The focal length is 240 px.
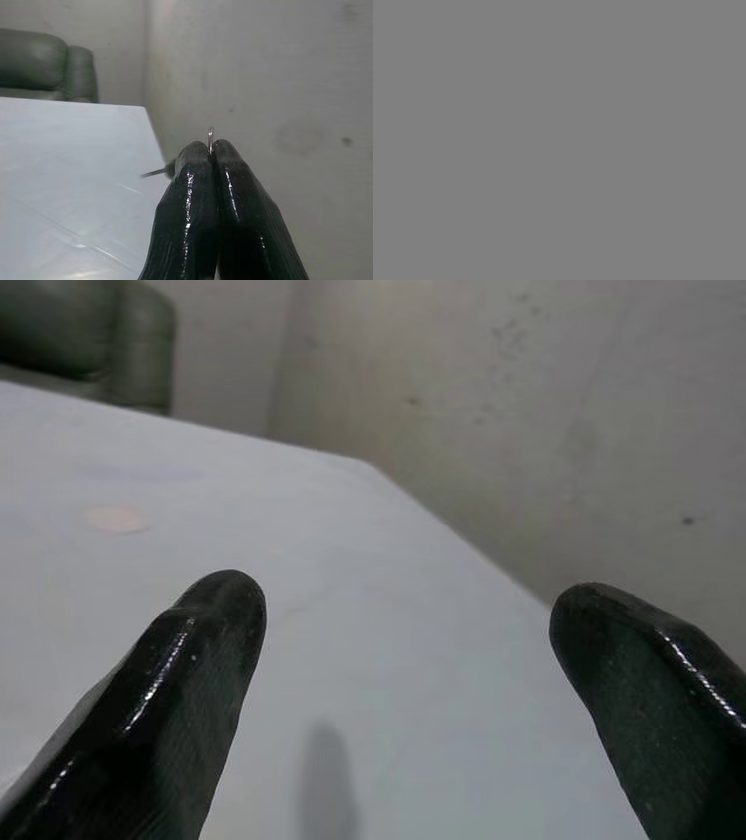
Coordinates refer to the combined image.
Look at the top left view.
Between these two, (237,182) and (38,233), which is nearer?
(237,182)

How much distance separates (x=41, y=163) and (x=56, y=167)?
0.033 metres

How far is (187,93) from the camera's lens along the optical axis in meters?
0.835

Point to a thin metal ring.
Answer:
[209,135]

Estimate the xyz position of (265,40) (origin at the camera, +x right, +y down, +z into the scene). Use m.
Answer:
(0.155, -0.186, 0.460)

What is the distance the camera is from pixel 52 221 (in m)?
0.280

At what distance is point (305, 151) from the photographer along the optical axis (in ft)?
1.295

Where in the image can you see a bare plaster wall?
[280, 75]

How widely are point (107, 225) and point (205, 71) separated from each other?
1.827 ft

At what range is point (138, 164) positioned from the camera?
41.9 cm

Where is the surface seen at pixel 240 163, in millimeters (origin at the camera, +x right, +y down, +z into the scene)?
(18, 9, 76)

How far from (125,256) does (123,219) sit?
0.052m

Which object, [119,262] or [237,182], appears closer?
[237,182]

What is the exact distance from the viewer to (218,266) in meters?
0.064

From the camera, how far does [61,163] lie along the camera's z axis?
0.412 metres

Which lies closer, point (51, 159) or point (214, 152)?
point (214, 152)

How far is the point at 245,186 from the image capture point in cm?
6.6

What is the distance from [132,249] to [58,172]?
0.208 meters

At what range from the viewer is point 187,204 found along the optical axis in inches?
2.39
